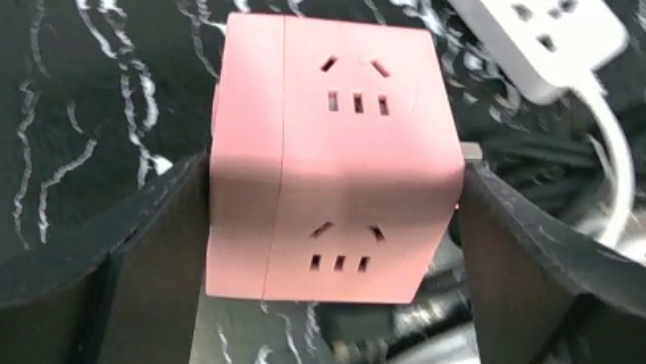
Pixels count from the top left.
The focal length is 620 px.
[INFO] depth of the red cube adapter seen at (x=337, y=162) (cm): 14.1
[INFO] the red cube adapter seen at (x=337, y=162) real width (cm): 5.7
